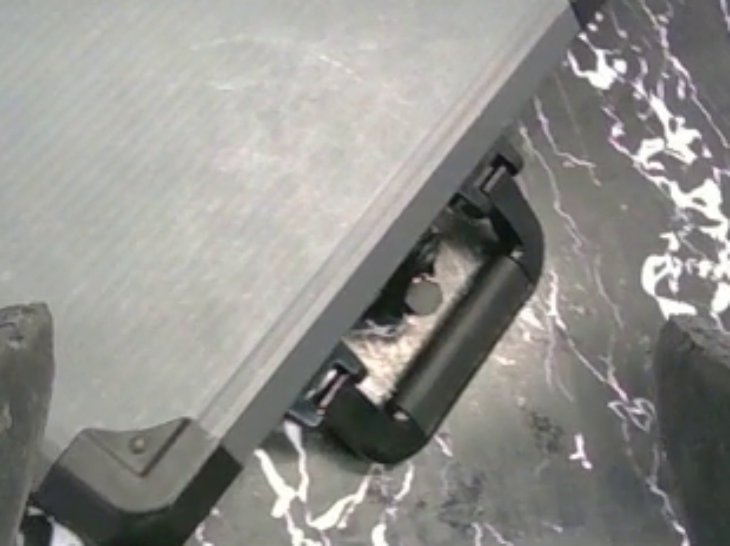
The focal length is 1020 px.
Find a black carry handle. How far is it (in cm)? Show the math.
Position in the image: (387, 429)
Opposite edges: (358, 453), (529, 204)
Size in pixels = sqrt((529 - 358)**2 + (453 - 204)**2) = 302 px
True size ~ 13.6 cm
Distance from the camera = focal length * true size / size in pixels = 1020 * 13.6 / 302 = 45.9 cm
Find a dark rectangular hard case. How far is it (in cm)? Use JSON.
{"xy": [144, 116], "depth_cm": 36.3}
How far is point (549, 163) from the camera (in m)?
0.511
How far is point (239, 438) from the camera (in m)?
0.335
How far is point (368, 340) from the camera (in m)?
0.459
